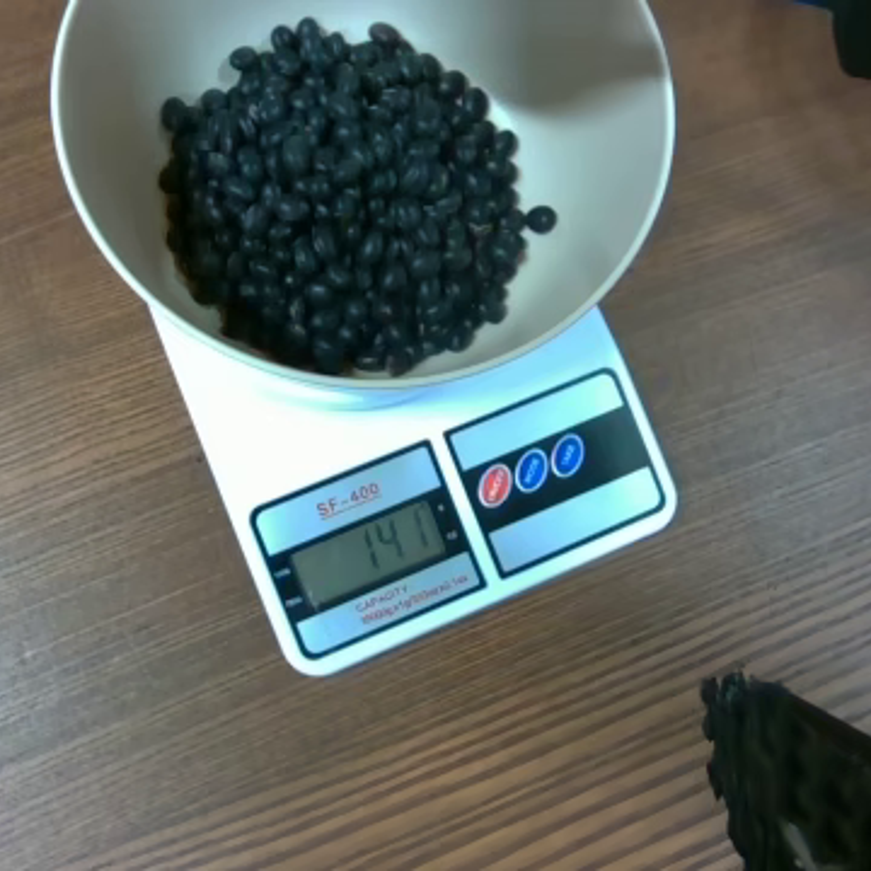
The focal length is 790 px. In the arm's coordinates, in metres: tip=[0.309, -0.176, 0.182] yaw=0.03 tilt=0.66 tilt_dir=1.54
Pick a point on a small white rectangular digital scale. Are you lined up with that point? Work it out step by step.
Small white rectangular digital scale: pixel (419, 506)
Spot straight below the gripper: (338, 641)
Error right in the picture ≈ 0.028 m
Error up in the picture ≈ 0.046 m
Picture right, in the arm's axes = (cos(yaw), sin(yaw)) = (cos(0.03), sin(0.03)) = (1.000, 0.030)
Picture up, in the arm's axes = (-sin(yaw), cos(yaw)) = (-0.030, 1.000)
Move = error right × picture right + error up × picture up = 0.028 × (1.000, 0.030) + 0.046 × (-0.030, 1.000) = (0.027, 0.047) m
Target = tip + move = (0.309, -0.176) + (0.027, 0.047) = (0.336, -0.129) m
Length of the move = √(0.027² + 0.047²) = 0.054 m
Lined up (within 0.02 m)? 0.054 ≥ 0.02, so no
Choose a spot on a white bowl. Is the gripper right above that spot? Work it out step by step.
White bowl: pixel (564, 56)
Spot straight below the gripper: (338, 641)
Error right in the picture ≈ 0.070 m
Error up in the picture ≈ 0.186 m
Picture right, in the arm's axes = (cos(yaw), sin(yaw)) = (cos(0.03), sin(0.03)) = (1.000, 0.030)
Picture up, in the arm's axes = (-sin(yaw), cos(yaw)) = (-0.030, 1.000)
Move = error right × picture right + error up × picture up = 0.070 × (1.000, 0.030) + 0.186 × (-0.030, 1.000) = (0.064, 0.188) m
Target = tip + move = (0.309, -0.176) + (0.064, 0.188) = (0.373, 0.012) m
Length of the move = √(0.064² + 0.188²) = 0.199 m
Lined up (within 0.02 m)? 0.199 ≥ 0.02, so no
